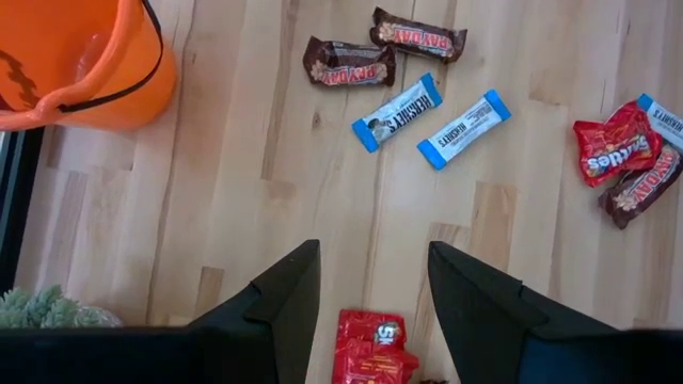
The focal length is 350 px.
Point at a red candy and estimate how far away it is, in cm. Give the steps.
Pixel: (367, 347)
Opposite edges: (335, 346), (404, 346)
Span in the image = 404 - 335 = 69 px
True span ≈ 6.8 cm
Depth = focal length × true span / span in the image = 350 × 6.8 / 69 = 34.5 cm
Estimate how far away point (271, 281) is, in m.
0.076
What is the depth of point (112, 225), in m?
0.349
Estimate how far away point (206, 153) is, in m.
0.353
